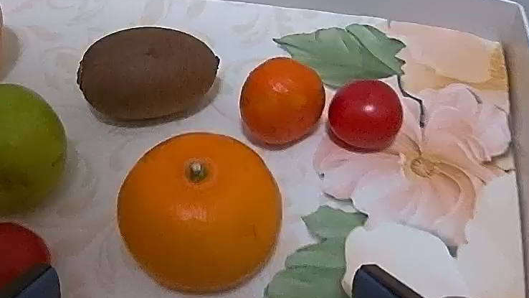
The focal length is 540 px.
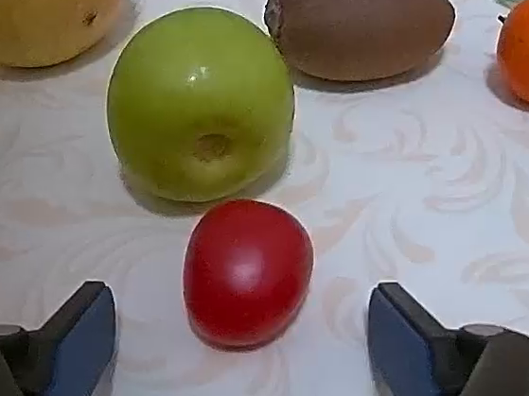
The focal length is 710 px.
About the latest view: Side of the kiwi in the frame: right.
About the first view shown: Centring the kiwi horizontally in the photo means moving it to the right.
